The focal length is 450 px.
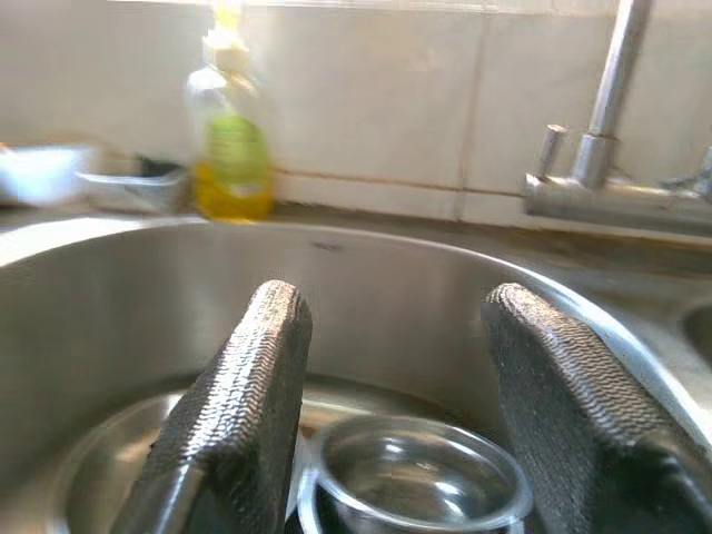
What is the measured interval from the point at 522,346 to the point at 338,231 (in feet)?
1.165

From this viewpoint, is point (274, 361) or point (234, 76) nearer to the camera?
point (274, 361)

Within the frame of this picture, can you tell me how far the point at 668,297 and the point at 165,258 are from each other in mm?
420

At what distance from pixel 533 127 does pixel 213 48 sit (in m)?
0.294

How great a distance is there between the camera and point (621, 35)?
0.945ft

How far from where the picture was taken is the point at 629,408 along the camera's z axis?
60mm

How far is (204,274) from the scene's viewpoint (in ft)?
1.455

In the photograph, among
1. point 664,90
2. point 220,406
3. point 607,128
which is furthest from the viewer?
point 664,90

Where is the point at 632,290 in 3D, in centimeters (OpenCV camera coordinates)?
(21.1, 2.2, 34.2)

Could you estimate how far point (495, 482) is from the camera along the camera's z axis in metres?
0.347

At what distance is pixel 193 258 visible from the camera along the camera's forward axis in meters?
0.435

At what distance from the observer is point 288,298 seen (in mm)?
89

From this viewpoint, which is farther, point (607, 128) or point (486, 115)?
point (486, 115)

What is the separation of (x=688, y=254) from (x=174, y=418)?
1.556ft

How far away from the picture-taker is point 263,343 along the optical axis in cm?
7.2

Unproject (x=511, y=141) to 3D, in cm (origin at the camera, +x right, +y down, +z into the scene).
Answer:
(14.8, -11.3, 42.5)

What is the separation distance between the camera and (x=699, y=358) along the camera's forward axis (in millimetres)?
262

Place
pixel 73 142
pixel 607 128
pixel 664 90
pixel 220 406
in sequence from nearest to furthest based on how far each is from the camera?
pixel 220 406 < pixel 607 128 < pixel 664 90 < pixel 73 142

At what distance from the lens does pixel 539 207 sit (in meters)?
0.332

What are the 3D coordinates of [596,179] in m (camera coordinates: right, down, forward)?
(0.172, -0.058, 0.318)

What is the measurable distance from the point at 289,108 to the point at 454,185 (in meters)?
0.180

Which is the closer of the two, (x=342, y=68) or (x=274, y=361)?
(x=274, y=361)

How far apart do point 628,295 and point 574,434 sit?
0.320 metres
